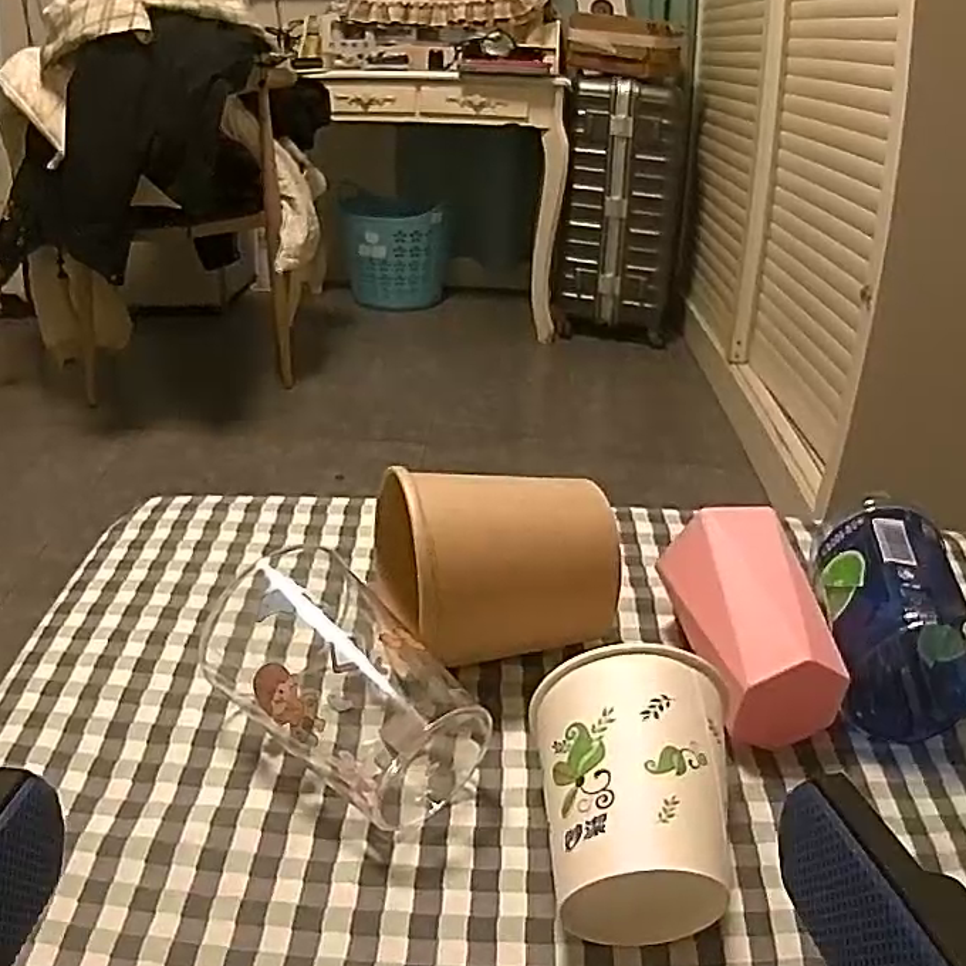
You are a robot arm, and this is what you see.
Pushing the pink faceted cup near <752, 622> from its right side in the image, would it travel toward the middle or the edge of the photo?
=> the middle
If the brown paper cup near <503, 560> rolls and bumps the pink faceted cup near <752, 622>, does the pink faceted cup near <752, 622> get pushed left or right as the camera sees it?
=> right
